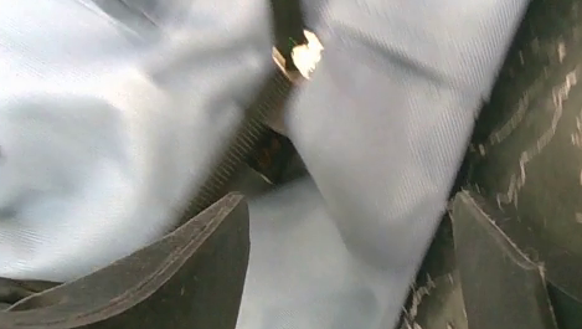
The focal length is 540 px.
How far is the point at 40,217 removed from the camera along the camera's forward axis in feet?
0.709

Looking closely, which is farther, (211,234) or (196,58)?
(196,58)

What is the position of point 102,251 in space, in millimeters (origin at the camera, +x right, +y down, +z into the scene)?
(-68, 31, 207)

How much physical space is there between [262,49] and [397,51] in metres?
0.048

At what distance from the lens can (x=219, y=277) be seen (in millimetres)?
123

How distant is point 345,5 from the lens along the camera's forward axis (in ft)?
0.621

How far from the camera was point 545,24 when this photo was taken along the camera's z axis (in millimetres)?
239

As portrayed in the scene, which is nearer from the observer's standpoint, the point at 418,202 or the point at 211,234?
the point at 211,234

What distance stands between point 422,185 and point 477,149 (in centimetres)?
7.2

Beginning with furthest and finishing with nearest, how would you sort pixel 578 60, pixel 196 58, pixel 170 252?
pixel 578 60, pixel 196 58, pixel 170 252

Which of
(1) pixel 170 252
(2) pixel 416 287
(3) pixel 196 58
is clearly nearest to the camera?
(1) pixel 170 252

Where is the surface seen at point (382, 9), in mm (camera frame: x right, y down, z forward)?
(33, -55, 186)

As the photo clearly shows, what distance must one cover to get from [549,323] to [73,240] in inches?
6.98

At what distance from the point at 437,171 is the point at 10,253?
0.529 ft

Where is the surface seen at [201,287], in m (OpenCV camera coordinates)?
(-0.017, 0.024, 0.110)

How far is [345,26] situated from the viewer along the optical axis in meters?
0.190

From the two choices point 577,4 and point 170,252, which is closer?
point 170,252

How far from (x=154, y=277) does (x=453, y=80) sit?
0.439ft

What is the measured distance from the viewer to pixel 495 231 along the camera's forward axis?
0.346ft

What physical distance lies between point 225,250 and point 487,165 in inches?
6.58

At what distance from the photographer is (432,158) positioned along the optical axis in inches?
7.75

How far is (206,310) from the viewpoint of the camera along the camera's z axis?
115 millimetres

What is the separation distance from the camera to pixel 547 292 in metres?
0.077
